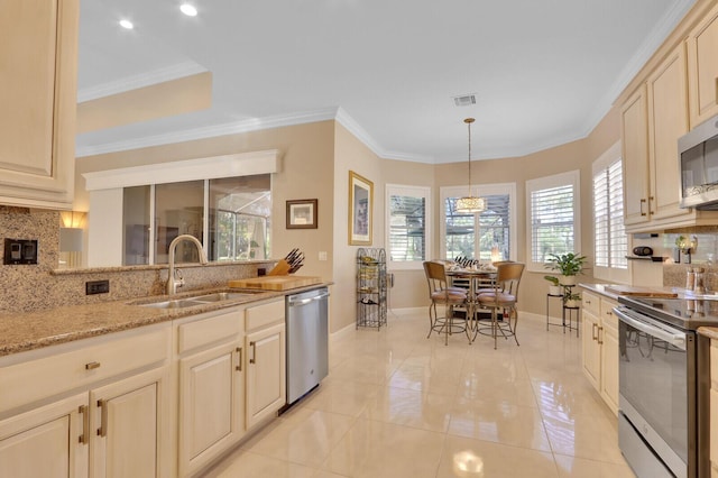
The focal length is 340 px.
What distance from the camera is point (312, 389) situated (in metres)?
2.92

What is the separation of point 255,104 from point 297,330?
3008 millimetres

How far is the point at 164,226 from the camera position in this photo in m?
5.42

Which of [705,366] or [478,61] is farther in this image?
[478,61]

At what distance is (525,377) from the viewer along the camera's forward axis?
3.23 meters

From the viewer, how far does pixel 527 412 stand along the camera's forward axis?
8.36 ft

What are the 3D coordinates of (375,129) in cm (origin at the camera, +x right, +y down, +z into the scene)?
(24, -164, 513)

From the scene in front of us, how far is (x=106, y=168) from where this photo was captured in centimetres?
592

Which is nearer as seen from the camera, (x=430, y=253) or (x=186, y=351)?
(x=186, y=351)

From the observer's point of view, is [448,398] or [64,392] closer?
[64,392]

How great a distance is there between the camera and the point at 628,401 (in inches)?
76.7

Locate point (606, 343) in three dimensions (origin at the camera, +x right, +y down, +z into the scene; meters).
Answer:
(1.74, 0.74, 2.41)

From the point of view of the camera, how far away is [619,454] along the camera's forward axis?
201 cm

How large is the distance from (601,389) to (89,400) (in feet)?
10.0

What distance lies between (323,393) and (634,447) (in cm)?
207

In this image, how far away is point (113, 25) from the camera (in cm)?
300

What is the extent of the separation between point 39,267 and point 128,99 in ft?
12.9

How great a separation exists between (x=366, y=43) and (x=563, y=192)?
12.9 feet

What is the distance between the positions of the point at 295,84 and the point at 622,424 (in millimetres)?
3978

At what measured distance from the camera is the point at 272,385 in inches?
90.6

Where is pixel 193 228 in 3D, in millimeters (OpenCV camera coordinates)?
(-2508, -162, 5195)

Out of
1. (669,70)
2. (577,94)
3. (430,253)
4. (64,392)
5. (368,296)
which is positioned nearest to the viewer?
(64,392)

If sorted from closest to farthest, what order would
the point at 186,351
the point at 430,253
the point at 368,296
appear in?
1. the point at 186,351
2. the point at 368,296
3. the point at 430,253
